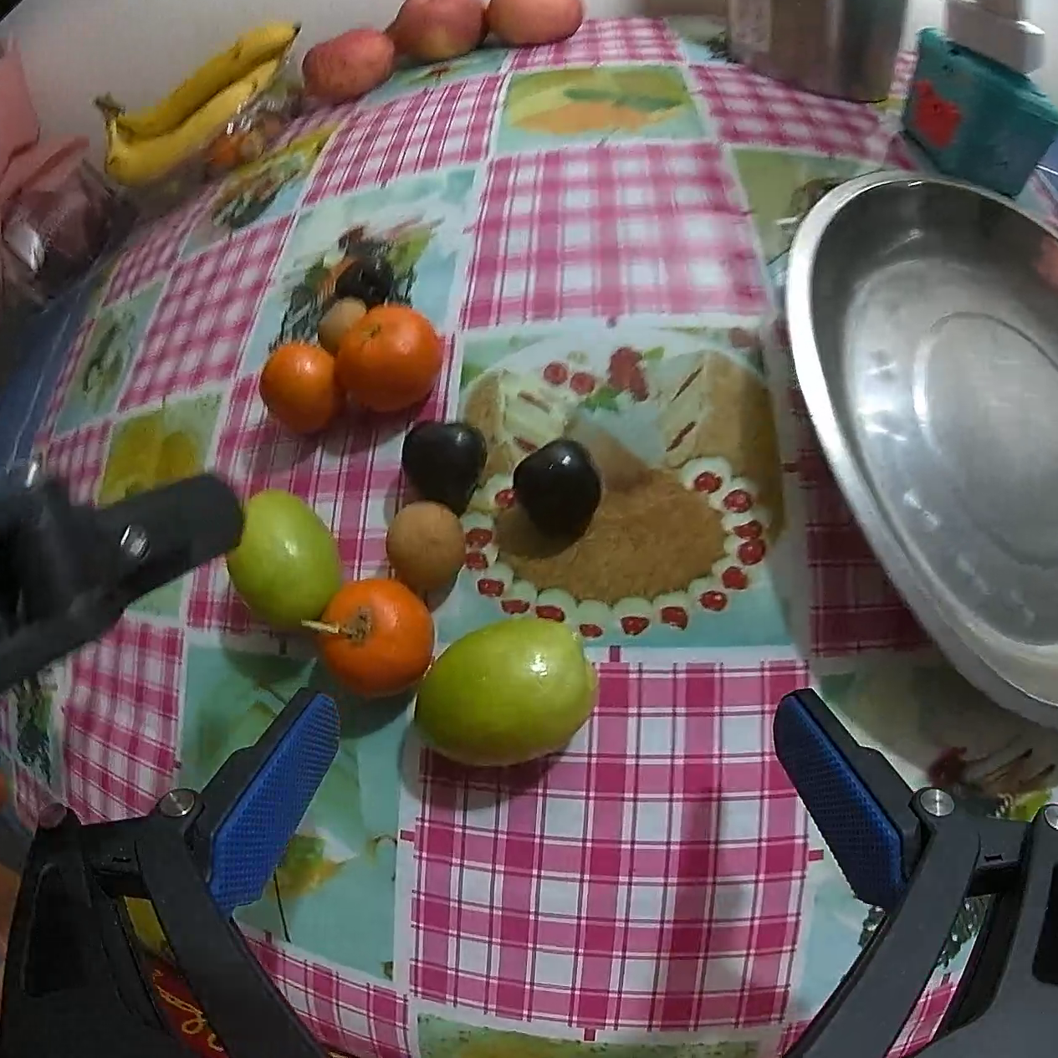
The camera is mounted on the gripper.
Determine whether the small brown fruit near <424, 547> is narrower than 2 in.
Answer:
Yes
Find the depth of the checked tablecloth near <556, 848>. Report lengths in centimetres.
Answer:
The checked tablecloth near <556, 848> sits about 14 cm away.
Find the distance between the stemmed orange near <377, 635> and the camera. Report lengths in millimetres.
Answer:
Its depth is about 138 mm.
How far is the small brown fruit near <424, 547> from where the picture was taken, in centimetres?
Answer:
I'd say 15 cm.
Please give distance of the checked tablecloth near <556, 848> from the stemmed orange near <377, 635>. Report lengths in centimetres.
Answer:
roughly 8 cm
